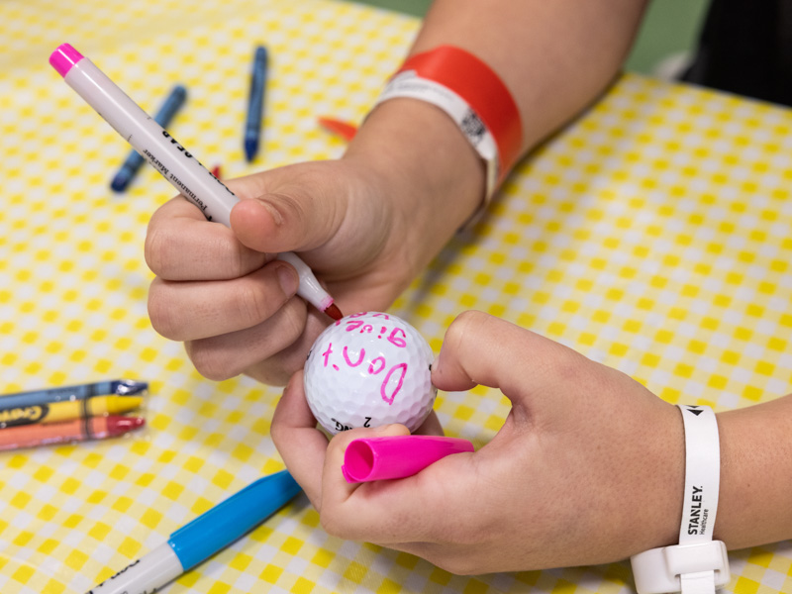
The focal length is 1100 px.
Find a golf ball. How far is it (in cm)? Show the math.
Position in the image: (369, 373)
Endpoints: (305, 379), (430, 369)
Span in the image = √((430 - 305)² + (379 - 369)²) = 125 px
Real span ≈ 4.0 cm
Distance from the camera = focal length · real span / span in the image = 1100 · 4.0 / 125 = 35.2 cm
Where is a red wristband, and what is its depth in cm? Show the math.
Position in the image: (475, 95)
Endpoints: (433, 49), (521, 146)
Span in the image = √((521 - 433)² + (146 - 49)²) = 131 px
Real span ≈ 5.5 cm
Distance from the camera = focal length · real span / span in the image = 1100 · 5.5 / 131 = 46.2 cm
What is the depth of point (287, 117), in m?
0.525
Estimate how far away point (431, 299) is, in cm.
45.3
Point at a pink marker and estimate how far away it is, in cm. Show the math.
Position in the image: (168, 156)
Endpoints: (53, 51), (341, 317)
Span in the image = √((341 - 53)² + (317 - 51)²) = 392 px
Real span ≈ 13.0 cm
Distance from the camera = focal length · real span / span in the image = 1100 · 13.0 / 392 = 36.5 cm
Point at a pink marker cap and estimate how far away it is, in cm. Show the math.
Position in the image: (396, 455)
Endpoints: (342, 466), (471, 444)
Span in the image = √((471 - 342)² + (466 - 444)²) = 131 px
Real span ≈ 3.9 cm
Distance from the camera = focal length · real span / span in the image = 1100 · 3.9 / 131 = 32.7 cm
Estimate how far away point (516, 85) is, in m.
0.480
